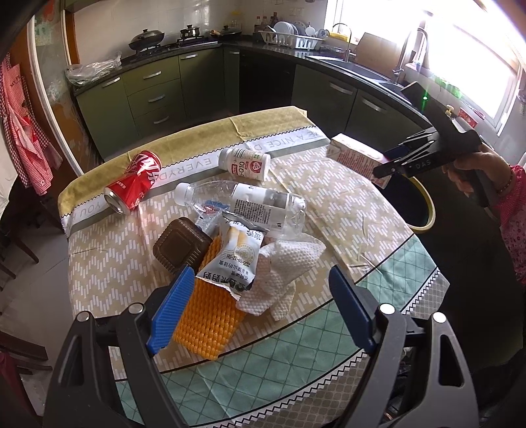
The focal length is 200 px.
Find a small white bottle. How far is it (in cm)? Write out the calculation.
Position in the image: (245, 164)
Edge pixels: (240, 176), (246, 149)
Size in the image = sqrt((246 - 240)^2 + (176 - 149)^2) = 28 px
True size ≈ 4.6 cm
Depth = focal length * true size / size in the image = 200 * 4.6 / 28 = 32.9 cm
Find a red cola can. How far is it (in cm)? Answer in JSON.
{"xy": [133, 183], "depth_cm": 26.6}
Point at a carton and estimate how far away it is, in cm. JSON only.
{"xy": [353, 155], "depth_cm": 27.8}
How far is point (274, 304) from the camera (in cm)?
21.2
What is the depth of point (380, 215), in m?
0.317
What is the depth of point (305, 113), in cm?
51.6
